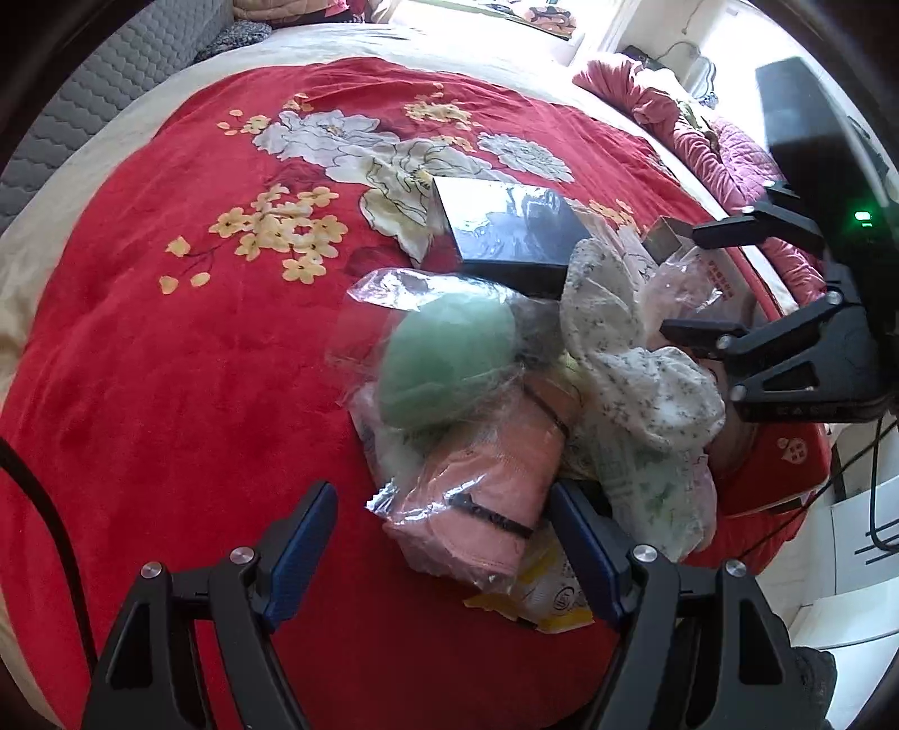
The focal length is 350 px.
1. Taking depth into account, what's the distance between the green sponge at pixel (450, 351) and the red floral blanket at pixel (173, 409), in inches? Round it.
approx. 5 in
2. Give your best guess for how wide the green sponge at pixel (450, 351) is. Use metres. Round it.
approx. 0.04 m
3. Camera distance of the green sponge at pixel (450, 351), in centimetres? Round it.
approx. 11 cm
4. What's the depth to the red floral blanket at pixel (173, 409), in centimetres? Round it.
approx. 12 cm
